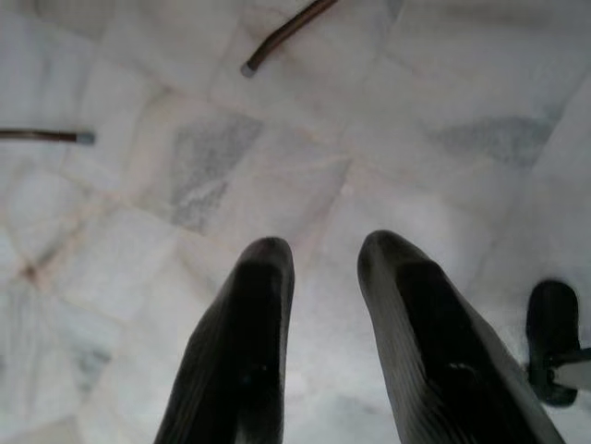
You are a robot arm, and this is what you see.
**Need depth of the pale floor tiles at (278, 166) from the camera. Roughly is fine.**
71 cm.

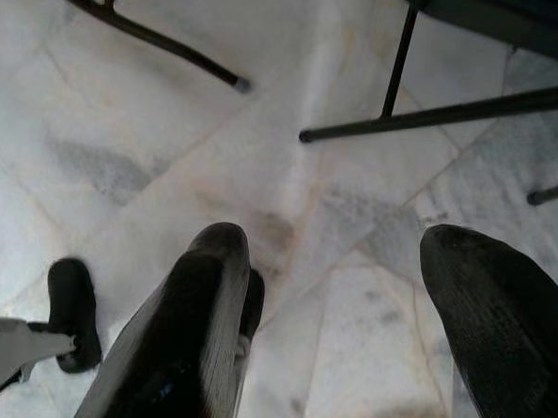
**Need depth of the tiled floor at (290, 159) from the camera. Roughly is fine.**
68 cm.

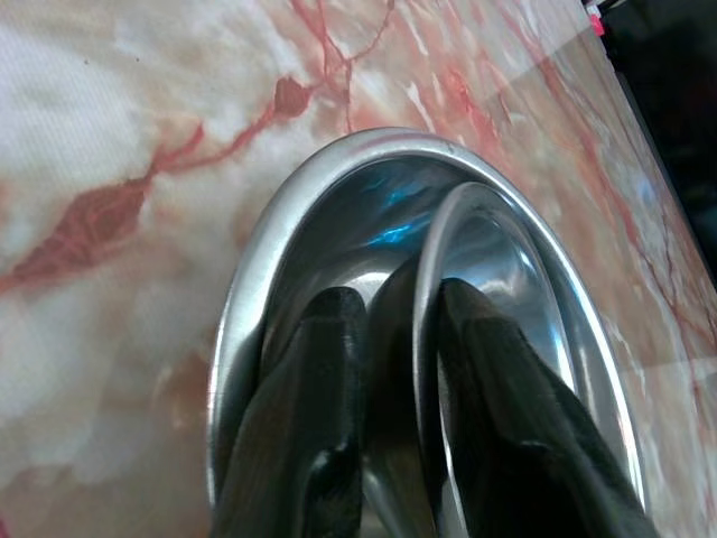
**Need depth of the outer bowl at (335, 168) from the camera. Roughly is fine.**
12 cm.

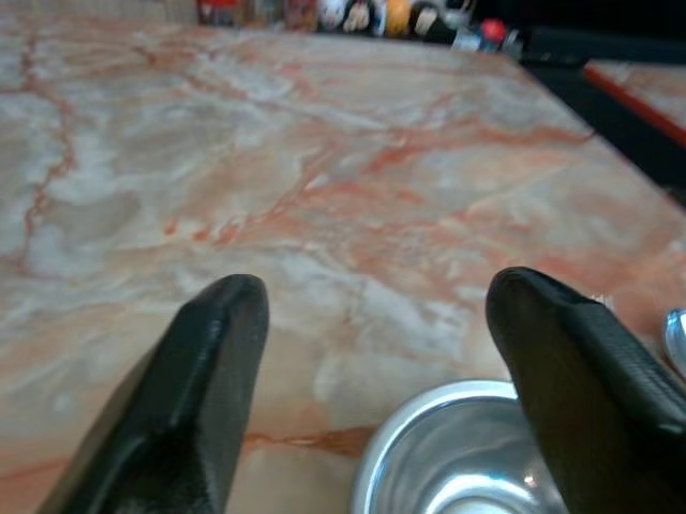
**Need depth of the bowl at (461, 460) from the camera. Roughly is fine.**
19 cm.

